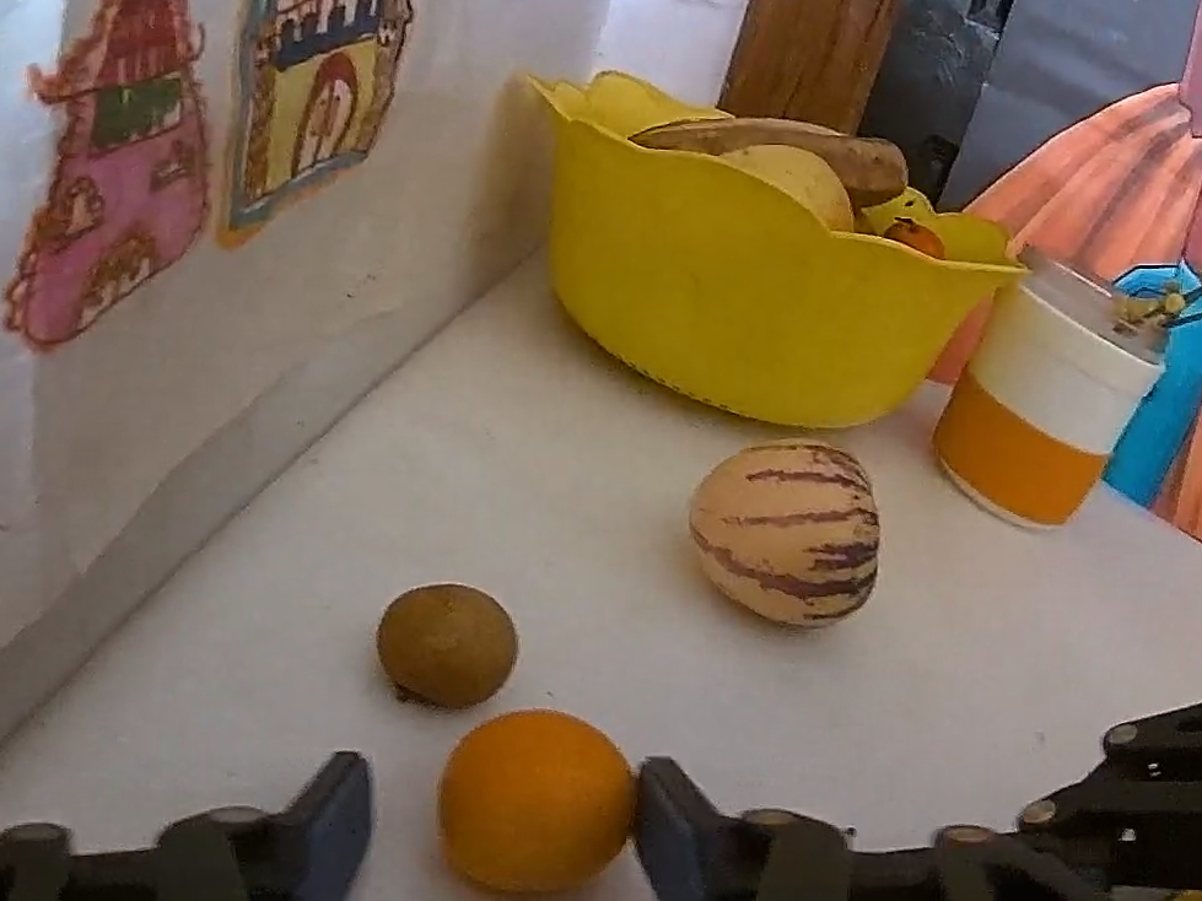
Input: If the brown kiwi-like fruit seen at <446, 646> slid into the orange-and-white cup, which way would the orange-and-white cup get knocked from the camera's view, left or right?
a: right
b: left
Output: a
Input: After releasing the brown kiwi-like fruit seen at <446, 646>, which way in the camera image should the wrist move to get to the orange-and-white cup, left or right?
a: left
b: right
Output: b
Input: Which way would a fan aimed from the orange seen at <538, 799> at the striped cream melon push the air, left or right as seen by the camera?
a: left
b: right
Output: b
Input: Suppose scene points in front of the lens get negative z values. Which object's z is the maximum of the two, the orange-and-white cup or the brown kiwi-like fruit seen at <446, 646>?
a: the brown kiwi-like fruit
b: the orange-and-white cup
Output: a
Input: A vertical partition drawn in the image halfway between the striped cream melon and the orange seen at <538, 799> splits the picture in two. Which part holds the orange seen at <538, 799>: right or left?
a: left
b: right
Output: a
